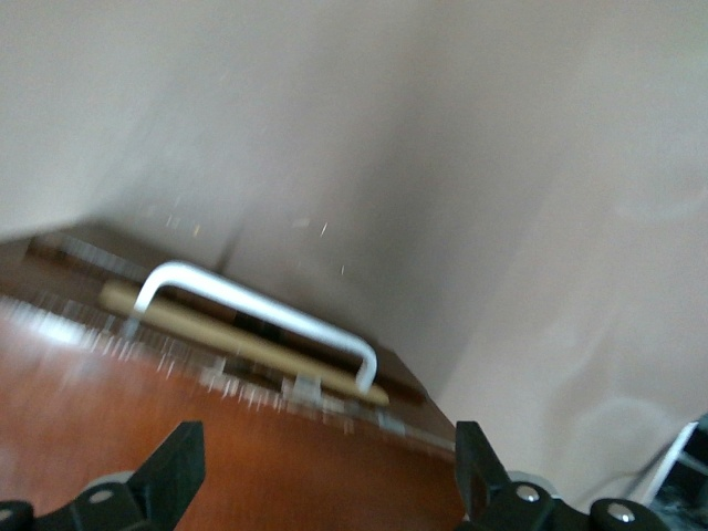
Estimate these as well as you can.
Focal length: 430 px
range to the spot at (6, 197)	36.4 cm
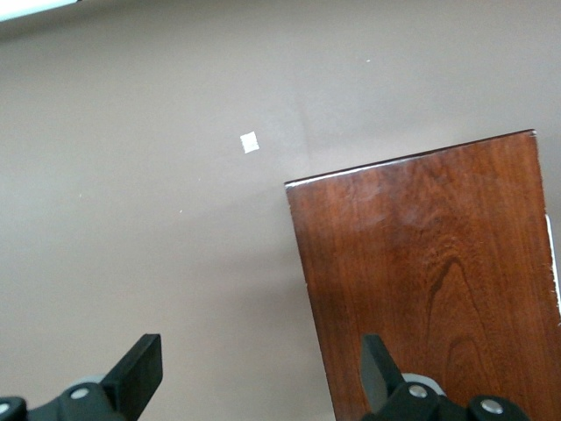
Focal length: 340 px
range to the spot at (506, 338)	35.9 cm
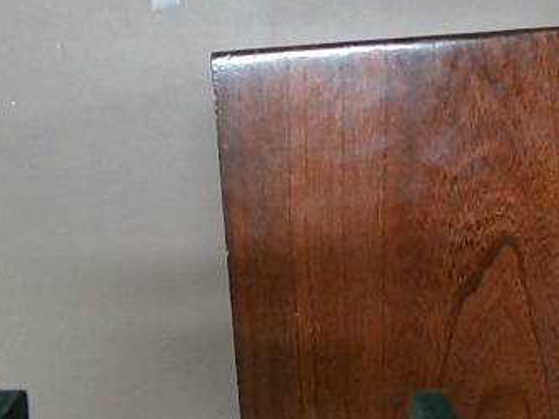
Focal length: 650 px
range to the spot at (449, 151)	35.9 cm
